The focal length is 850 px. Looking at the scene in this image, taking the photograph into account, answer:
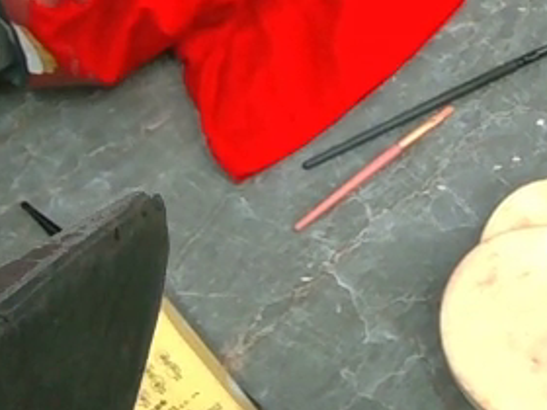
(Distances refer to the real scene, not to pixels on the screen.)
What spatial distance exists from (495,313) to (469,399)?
0.118 ft

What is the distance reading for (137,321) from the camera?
141 millimetres

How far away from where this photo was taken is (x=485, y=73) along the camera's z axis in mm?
440

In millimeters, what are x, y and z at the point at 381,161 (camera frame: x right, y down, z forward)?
(55, -22, 423)

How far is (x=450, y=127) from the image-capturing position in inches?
16.91

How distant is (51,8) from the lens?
0.406 m

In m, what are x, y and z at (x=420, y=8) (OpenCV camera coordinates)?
(0.084, -0.111, 0.467)

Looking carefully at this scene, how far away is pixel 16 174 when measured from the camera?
46.3 centimetres

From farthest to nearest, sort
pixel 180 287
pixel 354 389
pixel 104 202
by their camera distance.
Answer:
pixel 104 202, pixel 180 287, pixel 354 389

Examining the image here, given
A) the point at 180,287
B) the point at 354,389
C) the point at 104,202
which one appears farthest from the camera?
the point at 104,202

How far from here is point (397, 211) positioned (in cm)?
41.2

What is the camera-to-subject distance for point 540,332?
0.341 m

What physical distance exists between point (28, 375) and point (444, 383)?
28.8 centimetres

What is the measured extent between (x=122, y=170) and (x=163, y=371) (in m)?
0.131

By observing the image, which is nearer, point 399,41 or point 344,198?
point 344,198

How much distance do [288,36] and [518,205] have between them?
165 mm

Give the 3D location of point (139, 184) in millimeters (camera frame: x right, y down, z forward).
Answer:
(-65, -11, 447)

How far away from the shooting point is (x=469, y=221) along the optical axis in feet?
1.318

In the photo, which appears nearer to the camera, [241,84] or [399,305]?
[399,305]

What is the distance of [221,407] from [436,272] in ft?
0.376

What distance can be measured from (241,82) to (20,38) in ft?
0.362

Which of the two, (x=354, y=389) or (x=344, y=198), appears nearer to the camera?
(x=354, y=389)

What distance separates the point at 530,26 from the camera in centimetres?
45.2
